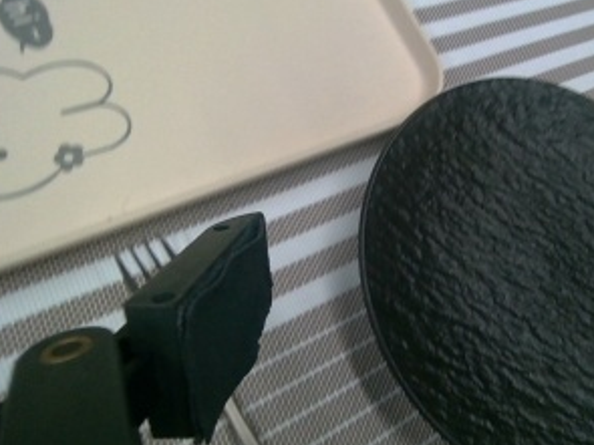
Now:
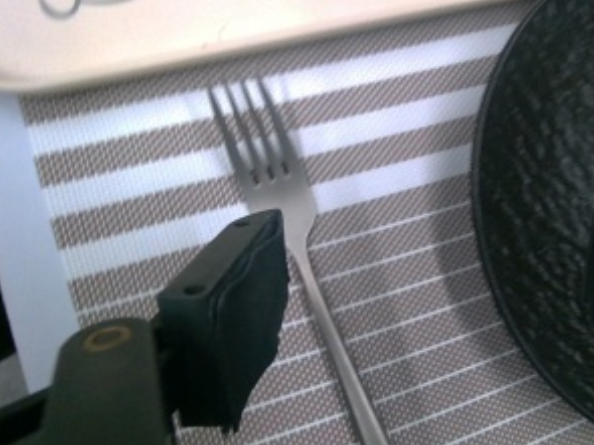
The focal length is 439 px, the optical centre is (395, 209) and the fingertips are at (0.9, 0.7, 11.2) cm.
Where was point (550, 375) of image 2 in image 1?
out of view
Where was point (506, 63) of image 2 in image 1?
[373, 189]
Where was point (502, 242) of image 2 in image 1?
[400, 337]
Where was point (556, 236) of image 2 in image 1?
[448, 322]
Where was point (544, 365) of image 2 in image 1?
[460, 440]
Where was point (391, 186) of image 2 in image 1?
[298, 307]
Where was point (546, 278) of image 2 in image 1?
[447, 361]
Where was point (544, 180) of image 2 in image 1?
[427, 276]
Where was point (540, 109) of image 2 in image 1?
[411, 219]
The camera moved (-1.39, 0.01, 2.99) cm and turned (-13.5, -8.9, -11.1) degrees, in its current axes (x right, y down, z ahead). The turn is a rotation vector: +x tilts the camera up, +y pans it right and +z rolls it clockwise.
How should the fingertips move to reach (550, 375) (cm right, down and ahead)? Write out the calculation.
Match in image 1: out of view, so can't triangulate
Estimated depth ≈ 15.7 cm
Right of the camera = (x - centre x) × depth / focal length = (550 - 395) × 15.7 / 439 = 5.5 cm
Down from the camera = (y - centre y) × depth / focal length = (375 - 209) × 15.7 / 439 = 5.9 cm
From the fingertips = (right, down, depth) - fingertips = (5.5, 5.9, 15.7) - (0.9, 0.7, 11.2) = (4.6, 5.2, 4.5) cm
Between the fingers? no
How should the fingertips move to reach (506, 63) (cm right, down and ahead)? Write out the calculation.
Match in image 1: (373, 189)
Lens distortion: small
Without the rotation = (373, 189) rotated by (13.5, 8.9, 11.1) degrees = (457, 85)
Shift in x = 457 - 506 = -49 px
Pixels from centre = 457 - 395 = 62 px
Depth = (focal length × move right - pixels from centre × move ahead) / shift = (439 × (-1.39) - 62 × 2.99) / (-49) = (-610.21 - 185.38) / (-49) = -795.59 / (-49) = 16.2 cm
Right of the camera = (x - centre x) × depth / focal length = (506 - 395) × 16.2 / 439 = 4.1 cm
Down from the camera = (y - centre y) × depth / focal length = (63 - 209) × 16.2 / 439 = -5.4 cm
From the fingertips = (right, down, depth) - fingertips = (4.1, -5.4, 16.2) - (0.9, 0.7, 11.2) = (3.2, -6.1, 5.0) cm
Between the fingers? no
